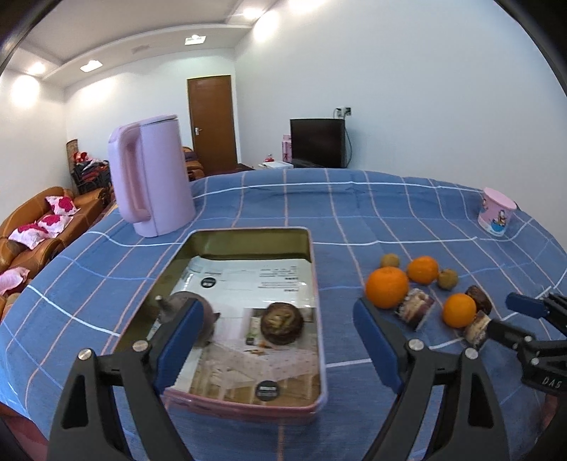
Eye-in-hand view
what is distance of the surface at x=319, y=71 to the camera 152.1cm
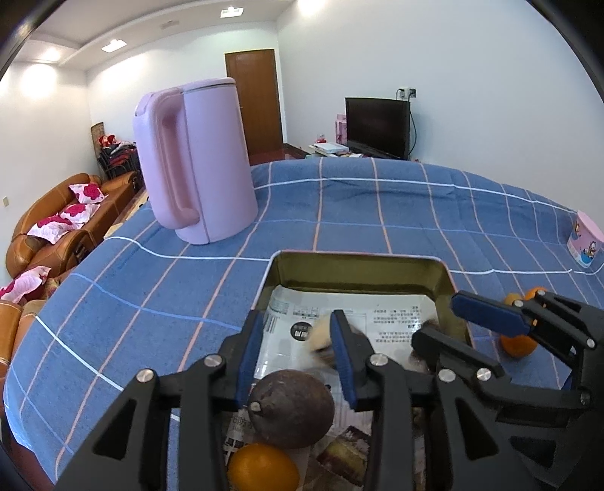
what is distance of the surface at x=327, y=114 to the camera 236.7cm
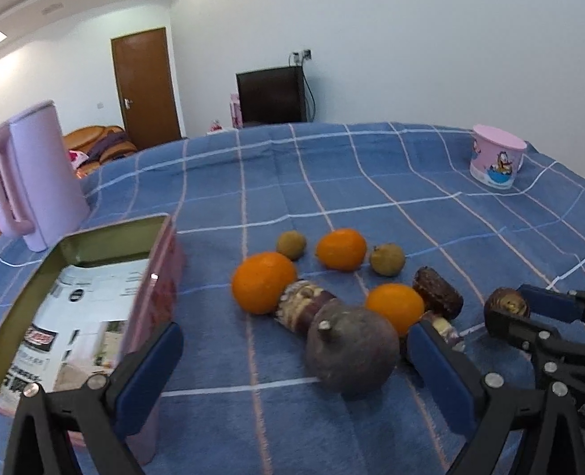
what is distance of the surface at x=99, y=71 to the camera 260.9cm
